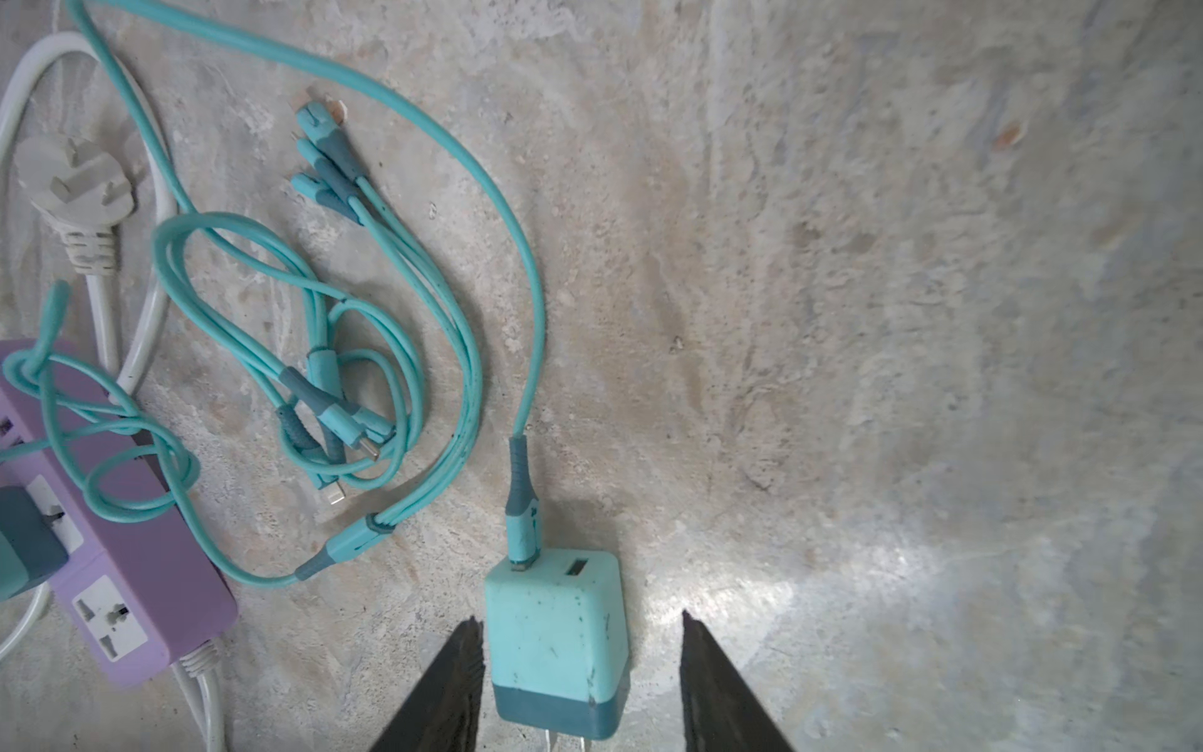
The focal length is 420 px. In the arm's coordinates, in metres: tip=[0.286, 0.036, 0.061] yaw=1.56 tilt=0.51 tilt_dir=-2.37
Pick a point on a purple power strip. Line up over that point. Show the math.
Purple power strip: at (140, 588)
Spot straight below the gripper: (625, 557)
Error right in the image: about -0.218 m
Error up in the image: about -0.037 m
Image right, in the arm's axes = (cos(yaw), sin(yaw)) = (cos(1.56), sin(1.56)) = (0.011, 1.000)
Image up, in the arm's axes = (-sin(yaw), cos(yaw)) = (-1.000, 0.011)
Move = error right * image right + error up * image up = -0.218 * (0.011, 1.000) + (-0.037) * (-1.000, 0.011) = (0.035, -0.218) m
Target = tip + move = (0.286, 0.036) + (0.035, -0.218) = (0.321, -0.182) m
Distance to move = sqrt(0.035^2 + (-0.218)^2) = 0.221 m
Lined up before moving (within 0.02 m)? 0.221 >= 0.02, so no
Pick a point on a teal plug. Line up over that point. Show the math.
Teal plug: at (553, 591)
Spot straight below the gripper: (625, 557)
Error right in the image: about -0.016 m
Error up in the image: about -0.004 m
Image right, in the arm's axes = (cos(yaw), sin(yaw)) = (cos(1.56), sin(1.56)) = (0.011, 1.000)
Image up, in the arm's axes = (-sin(yaw), cos(yaw)) = (-1.000, 0.011)
Move = error right * image right + error up * image up = -0.016 * (0.011, 1.000) + (-0.004) * (-1.000, 0.011) = (0.004, -0.016) m
Target = tip + move = (0.286, 0.036) + (0.004, -0.016) = (0.290, 0.020) m
Distance to move = sqrt(0.004^2 + (-0.016)^2) = 0.016 m
Lined up before moving (within 0.02 m)? 0.016 < 0.02, so yes
